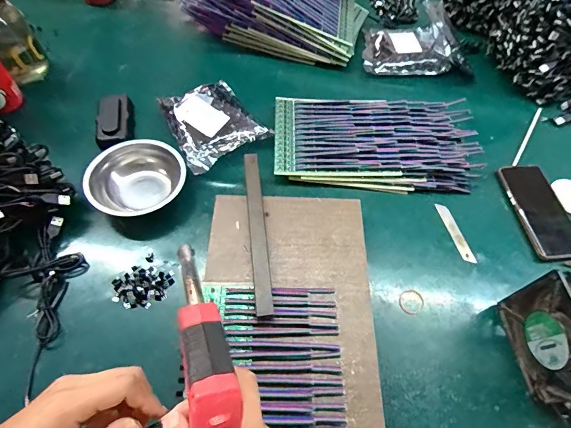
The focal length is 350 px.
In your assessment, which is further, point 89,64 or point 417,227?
point 89,64

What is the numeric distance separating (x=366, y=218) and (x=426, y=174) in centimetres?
12.5

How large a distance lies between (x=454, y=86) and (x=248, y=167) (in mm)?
474

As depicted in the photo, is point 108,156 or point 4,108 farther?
point 4,108

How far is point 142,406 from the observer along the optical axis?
0.28 m

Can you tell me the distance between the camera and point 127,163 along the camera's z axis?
0.52 metres

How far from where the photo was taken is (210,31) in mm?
718

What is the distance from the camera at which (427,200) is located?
0.53 meters

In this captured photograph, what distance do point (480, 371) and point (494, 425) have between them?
0.182 ft

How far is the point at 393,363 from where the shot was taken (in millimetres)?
407

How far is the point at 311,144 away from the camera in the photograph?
562mm

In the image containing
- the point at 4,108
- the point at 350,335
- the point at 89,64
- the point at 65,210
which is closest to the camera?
the point at 350,335

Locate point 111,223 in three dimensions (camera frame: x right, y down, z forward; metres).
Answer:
(-0.238, 0.013, 0.503)

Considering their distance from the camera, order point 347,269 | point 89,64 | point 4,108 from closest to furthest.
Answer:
point 347,269
point 4,108
point 89,64

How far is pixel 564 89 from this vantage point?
0.62 meters

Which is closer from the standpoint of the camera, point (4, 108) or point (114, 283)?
point (114, 283)

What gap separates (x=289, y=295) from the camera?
41.6 cm

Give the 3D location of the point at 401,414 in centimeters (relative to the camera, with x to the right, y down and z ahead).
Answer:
(13.0, 22.4, 38.3)

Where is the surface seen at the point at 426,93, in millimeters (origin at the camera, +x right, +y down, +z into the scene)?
(285, -241, 686)

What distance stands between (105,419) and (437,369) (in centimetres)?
34.5

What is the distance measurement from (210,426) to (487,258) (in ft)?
1.45

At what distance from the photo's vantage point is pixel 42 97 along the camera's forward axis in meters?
0.63

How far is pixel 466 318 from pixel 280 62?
0.56 metres
